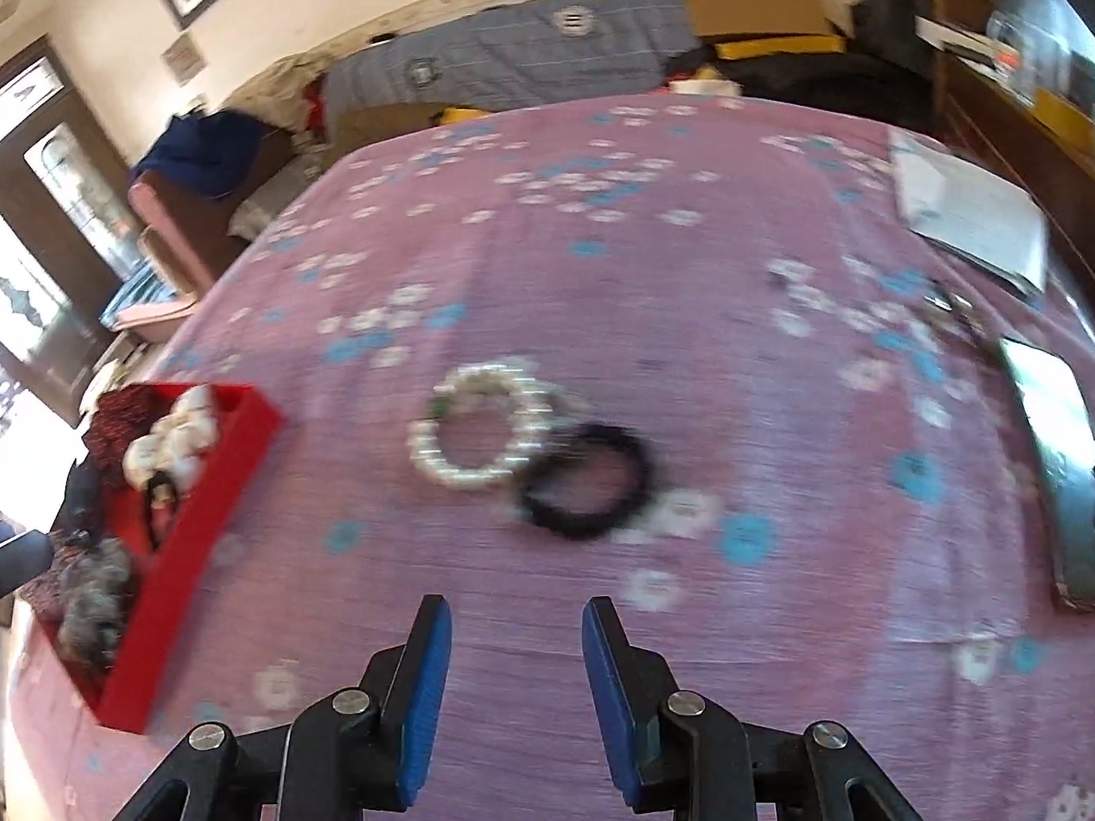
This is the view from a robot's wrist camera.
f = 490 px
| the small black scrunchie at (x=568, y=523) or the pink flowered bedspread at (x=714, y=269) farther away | pink flowered bedspread |
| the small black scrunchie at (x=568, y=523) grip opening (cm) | 6.0 |
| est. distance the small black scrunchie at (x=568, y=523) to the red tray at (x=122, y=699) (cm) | 27.4 |
